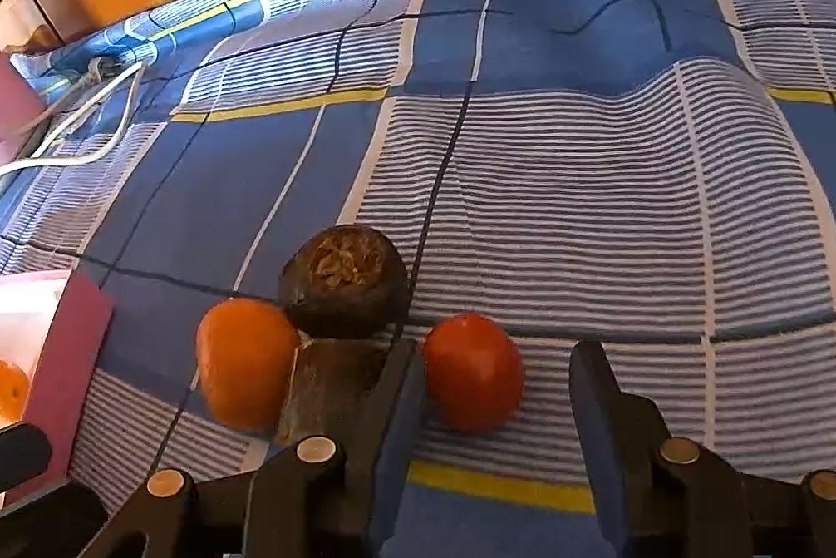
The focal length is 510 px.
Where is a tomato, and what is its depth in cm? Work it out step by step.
Pixel: (472, 362)
Edge pixels: (443, 321), (503, 421)
Apparent size = √((503 − 443)² + (421 − 321)²) = 117 px
Actual size ≈ 2.9 cm
Depth = focal length × actual size ÷ apparent size = 510 × 2.9 ÷ 117 = 12.6 cm
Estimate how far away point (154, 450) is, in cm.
14.0
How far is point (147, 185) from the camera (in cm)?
23.9
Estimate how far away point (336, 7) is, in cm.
29.6
